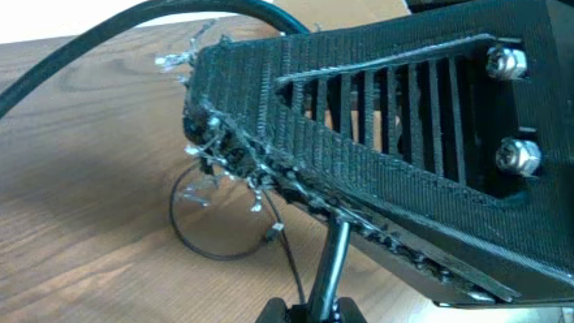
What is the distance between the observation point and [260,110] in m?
0.077

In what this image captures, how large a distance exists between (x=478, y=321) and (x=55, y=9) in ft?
2.615

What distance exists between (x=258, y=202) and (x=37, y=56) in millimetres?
358

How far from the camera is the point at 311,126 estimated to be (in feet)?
0.256

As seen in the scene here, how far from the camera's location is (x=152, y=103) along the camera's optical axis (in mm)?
641

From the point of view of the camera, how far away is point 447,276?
88 millimetres

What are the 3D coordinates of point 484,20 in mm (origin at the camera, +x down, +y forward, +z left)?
(-30, 87, -42)

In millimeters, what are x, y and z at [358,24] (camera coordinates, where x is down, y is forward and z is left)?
(-288, 888, -152)

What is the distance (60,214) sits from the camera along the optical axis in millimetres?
466

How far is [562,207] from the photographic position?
2.88 inches

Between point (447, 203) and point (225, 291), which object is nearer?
point (447, 203)

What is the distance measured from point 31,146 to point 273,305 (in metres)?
0.510

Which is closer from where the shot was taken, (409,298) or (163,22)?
(409,298)

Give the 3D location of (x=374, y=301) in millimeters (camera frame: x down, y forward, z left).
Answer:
(202, 598, -126)

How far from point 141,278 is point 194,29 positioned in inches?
20.57

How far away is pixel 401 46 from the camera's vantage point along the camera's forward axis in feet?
0.283

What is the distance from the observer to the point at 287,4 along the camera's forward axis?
97.6 cm

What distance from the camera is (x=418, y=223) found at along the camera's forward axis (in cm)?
7.4

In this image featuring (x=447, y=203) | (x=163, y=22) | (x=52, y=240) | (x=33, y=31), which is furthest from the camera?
(x=163, y=22)

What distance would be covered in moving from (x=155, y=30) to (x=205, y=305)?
50.4 cm

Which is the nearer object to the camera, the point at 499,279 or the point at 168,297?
the point at 499,279

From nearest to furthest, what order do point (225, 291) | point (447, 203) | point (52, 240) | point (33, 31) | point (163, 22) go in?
point (447, 203), point (52, 240), point (225, 291), point (33, 31), point (163, 22)

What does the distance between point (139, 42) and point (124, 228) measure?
1.183 feet
